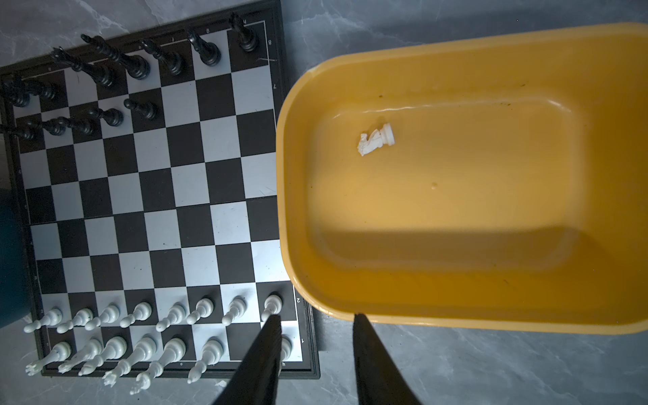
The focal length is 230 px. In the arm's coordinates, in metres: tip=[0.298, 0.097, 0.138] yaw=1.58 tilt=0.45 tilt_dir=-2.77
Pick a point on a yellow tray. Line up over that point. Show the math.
Yellow tray: pixel (456, 316)
Going straight down, the gripper lands at: (336, 248)
Error right in the picture ~ 0.080 m
Error up in the picture ~ -0.024 m
Picture right, in the arm's axes = (cos(yaw), sin(yaw)) = (cos(1.58), sin(1.58)) = (-0.009, 1.000)
Picture up, in the arm's axes = (-sin(yaw), cos(yaw)) = (-1.000, -0.009)
Move = error right * picture right + error up * picture up = 0.080 * (-0.009, 1.000) + (-0.024) * (-1.000, -0.009) = (0.023, 0.080) m
Goal = tip + move = (0.298, 0.097) + (0.023, 0.080) = (0.321, 0.177) m
Length of the move = sqrt(0.023**2 + 0.080**2) = 0.083 m
Lined up already (within 0.02 m)? 0.083 >= 0.02, so no
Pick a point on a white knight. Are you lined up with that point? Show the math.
White knight: pixel (375, 139)
Going straight down, the gripper lands at: (336, 248)
Error right in the picture ~ 0.034 m
Error up in the picture ~ 0.092 m
Picture right, in the arm's axes = (cos(yaw), sin(yaw)) = (cos(1.58), sin(1.58)) = (-0.009, 1.000)
Picture up, in the arm's axes = (-sin(yaw), cos(yaw)) = (-1.000, -0.009)
Move = error right * picture right + error up * picture up = 0.034 * (-0.009, 1.000) + 0.092 * (-1.000, -0.009) = (-0.092, 0.033) m
Goal = tip + move = (0.298, 0.097) + (-0.092, 0.033) = (0.206, 0.130) m
Length of the move = sqrt((-0.092)**2 + 0.033**2) = 0.098 m
Lined up (within 0.02 m)? 0.098 >= 0.02, so no
